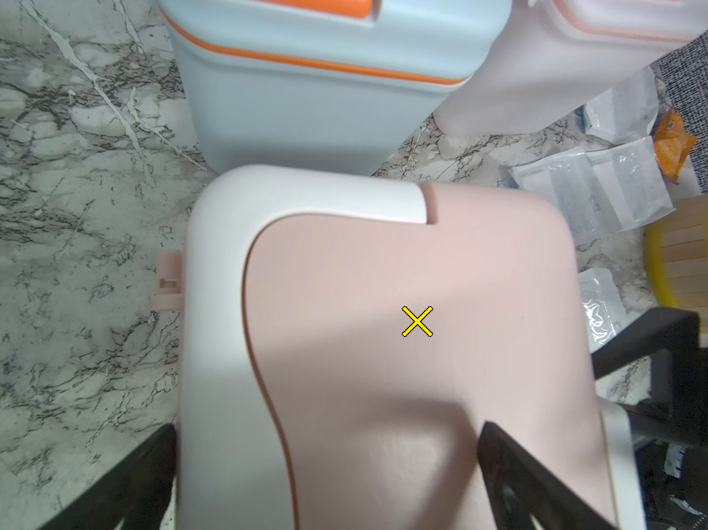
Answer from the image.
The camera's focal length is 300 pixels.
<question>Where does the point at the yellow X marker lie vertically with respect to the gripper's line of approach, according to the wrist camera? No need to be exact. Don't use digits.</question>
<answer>Up: three centimetres.</answer>
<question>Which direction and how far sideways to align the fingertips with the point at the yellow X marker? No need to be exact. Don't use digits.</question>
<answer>Right: three centimetres.</answer>
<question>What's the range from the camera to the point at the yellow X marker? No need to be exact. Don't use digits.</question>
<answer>Nine centimetres.</answer>
